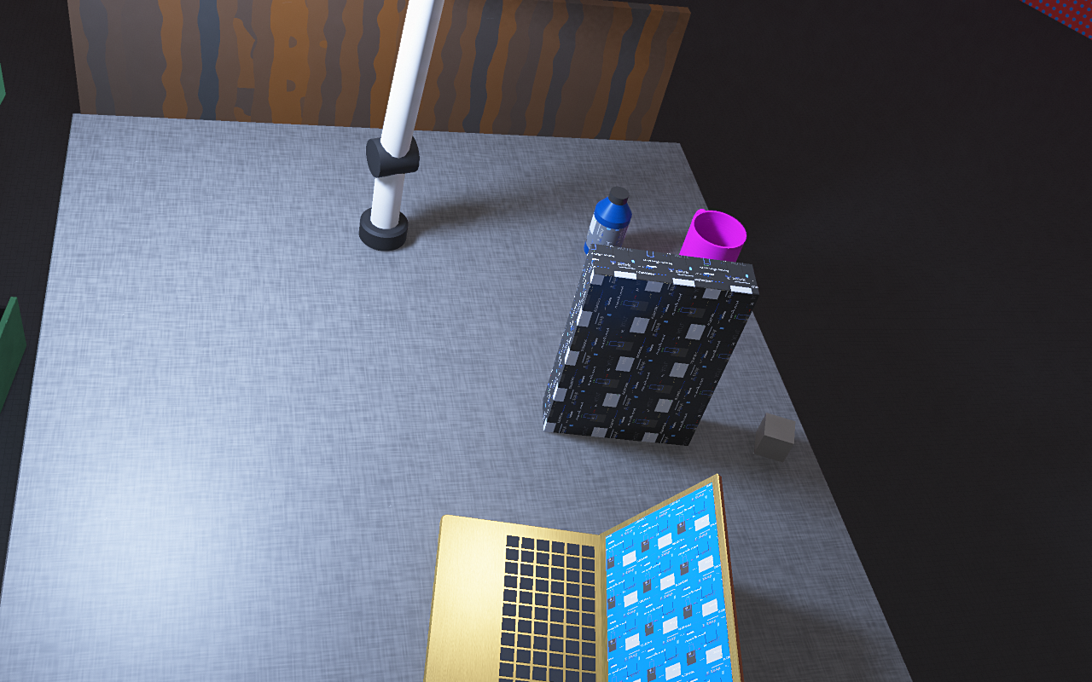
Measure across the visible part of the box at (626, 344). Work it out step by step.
True size ≈ 21.5 cm
Edges: (562, 336), (729, 358)
Size in pixels = √((729 - 562)² + (358 - 336)²) = 168 px
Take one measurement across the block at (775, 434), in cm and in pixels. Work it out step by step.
True size ≈ 6.0 cm
Edges: (768, 458), (781, 417)
Size in pixels = √((781 - 768)² + (458 - 417)²) = 43 px
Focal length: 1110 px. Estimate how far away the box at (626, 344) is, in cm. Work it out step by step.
Depth = focal length × true size / size in pixels = 1110 × 21.5 / 168 = 142.1 cm
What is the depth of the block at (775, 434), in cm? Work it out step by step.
Depth = focal length × true size / size in pixels = 1110 × 6.0 / 43 = 154.9 cm
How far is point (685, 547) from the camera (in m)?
1.275
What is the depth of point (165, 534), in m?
1.288
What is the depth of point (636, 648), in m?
1.246
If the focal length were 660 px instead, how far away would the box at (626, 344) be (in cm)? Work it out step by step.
Depth = focal length × true size / size in pixels = 660 × 21.5 / 168 = 84.5 cm
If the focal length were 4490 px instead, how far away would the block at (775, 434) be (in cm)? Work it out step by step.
Depth = focal length × true size / size in pixels = 4490 × 6.0 / 43 = 626.5 cm
